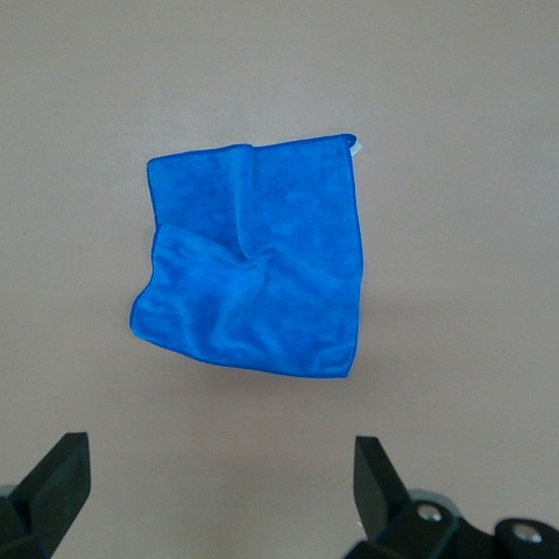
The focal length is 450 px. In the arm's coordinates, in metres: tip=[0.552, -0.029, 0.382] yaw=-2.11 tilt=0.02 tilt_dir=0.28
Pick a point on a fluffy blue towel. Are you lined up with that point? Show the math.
Fluffy blue towel: pixel (254, 288)
Spot straight below the gripper: (247, 298)
Error right in the image ≈ 0.008 m
Error up in the image ≈ 0.012 m
Image right, in the arm's axes = (cos(yaw), sin(yaw)) = (cos(-2.11), sin(-2.11)) = (-0.513, -0.858)
Image up, in the arm's axes = (-sin(yaw), cos(yaw)) = (0.858, -0.513)
Move = error right * image right + error up * image up = 0.008 * (-0.513, -0.858) + 0.012 * (0.858, -0.513) = (0.006, -0.013) m
Target = tip + move = (0.552, -0.029) + (0.006, -0.013) = (0.558, -0.042) m
Length of the move = sqrt(0.006^2 + (-0.013)^2) = 0.014 m
Lined up (within 0.02 m)? 0.014 < 0.02, so yes
